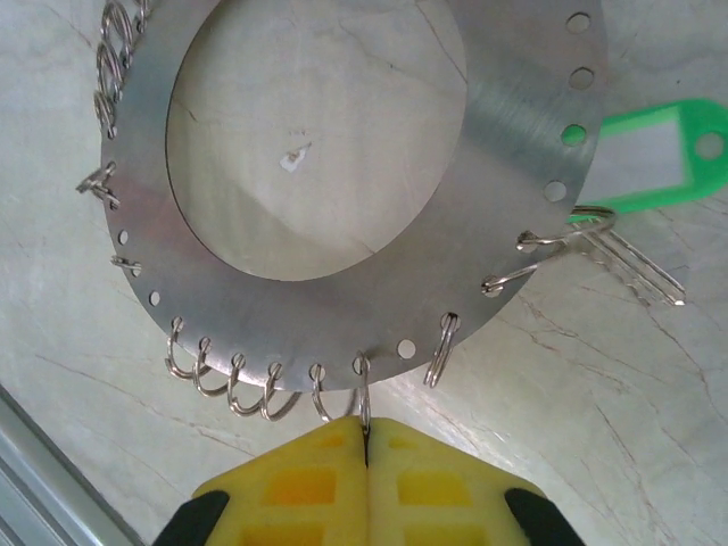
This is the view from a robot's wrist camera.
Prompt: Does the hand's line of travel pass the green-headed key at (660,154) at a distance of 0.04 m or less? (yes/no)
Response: no

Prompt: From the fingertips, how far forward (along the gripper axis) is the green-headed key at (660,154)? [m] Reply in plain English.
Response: Looking down the gripper's axis, the fingertips are behind the green-headed key at (660,154) by 0.035 m.

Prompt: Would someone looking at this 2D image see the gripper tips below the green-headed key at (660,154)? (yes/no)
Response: Yes.

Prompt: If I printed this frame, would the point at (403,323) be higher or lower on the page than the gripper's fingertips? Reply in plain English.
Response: The point at (403,323) is higher in the frame.

